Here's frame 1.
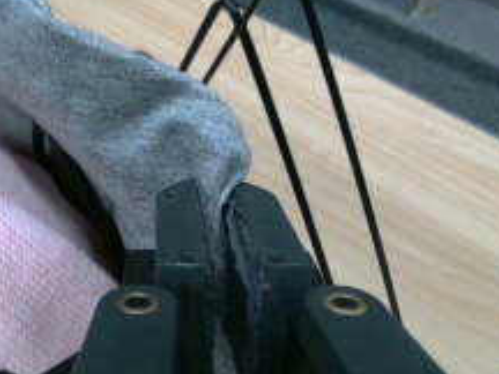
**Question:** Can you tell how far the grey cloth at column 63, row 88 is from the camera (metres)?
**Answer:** 0.092m

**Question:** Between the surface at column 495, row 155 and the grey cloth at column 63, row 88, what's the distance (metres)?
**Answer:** 0.318m

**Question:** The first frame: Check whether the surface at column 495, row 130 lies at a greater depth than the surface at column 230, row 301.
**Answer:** yes

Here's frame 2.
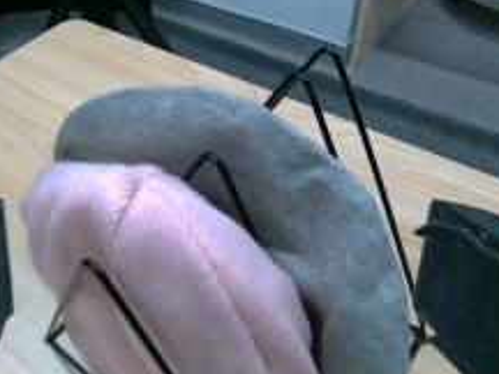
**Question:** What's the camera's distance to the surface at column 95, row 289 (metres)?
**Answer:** 0.188m

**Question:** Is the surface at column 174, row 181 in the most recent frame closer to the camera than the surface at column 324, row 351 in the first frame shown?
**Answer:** no

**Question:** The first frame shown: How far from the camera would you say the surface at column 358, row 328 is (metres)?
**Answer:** 0.067m

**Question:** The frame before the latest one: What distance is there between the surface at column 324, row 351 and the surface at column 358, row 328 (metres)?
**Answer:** 0.006m

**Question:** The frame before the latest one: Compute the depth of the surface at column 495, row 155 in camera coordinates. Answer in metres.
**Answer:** 0.347m

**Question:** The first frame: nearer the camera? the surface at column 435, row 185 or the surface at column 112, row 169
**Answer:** the surface at column 112, row 169

